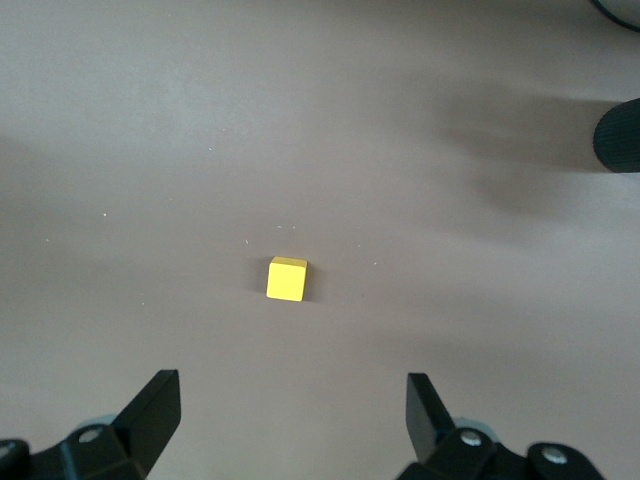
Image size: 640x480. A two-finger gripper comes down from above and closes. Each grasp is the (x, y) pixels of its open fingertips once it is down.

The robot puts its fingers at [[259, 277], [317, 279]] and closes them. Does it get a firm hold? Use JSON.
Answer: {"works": true}

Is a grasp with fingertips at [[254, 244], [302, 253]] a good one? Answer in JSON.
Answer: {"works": false, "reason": "slips"}

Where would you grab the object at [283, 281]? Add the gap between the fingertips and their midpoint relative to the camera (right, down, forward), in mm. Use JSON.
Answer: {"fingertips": [[265, 273], [312, 279]], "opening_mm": 71, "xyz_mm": [-49, 51, 566]}

